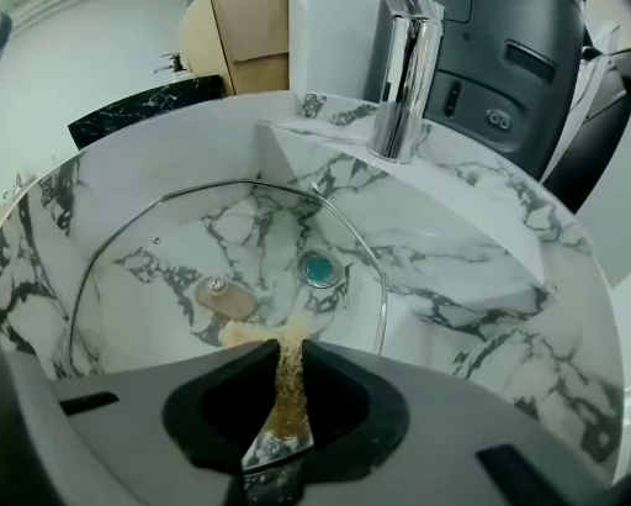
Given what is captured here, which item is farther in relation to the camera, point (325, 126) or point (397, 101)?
point (325, 126)

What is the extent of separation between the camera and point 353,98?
0.64m

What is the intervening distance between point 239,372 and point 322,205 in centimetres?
20.6

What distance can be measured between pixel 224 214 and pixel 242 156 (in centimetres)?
10.0

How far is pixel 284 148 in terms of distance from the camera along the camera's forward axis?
0.750 ft

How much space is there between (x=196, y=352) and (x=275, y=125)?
0.972 feet

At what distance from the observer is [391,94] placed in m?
0.14

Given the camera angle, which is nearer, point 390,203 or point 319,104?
point 390,203

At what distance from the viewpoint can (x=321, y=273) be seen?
0.764ft

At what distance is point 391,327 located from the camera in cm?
19.6

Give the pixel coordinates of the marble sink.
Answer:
(484, 302)

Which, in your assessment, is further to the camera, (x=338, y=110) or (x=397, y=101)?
(x=338, y=110)

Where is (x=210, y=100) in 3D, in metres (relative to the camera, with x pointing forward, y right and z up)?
(0.459, -0.339, 0.519)

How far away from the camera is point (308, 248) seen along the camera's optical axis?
0.841 ft

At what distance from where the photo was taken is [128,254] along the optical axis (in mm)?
201

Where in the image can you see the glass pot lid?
(159, 264)

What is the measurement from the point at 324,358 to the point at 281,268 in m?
0.16

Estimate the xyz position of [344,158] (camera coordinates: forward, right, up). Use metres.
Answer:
(0.175, 0.031, 0.093)

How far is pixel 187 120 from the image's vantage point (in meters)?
0.17
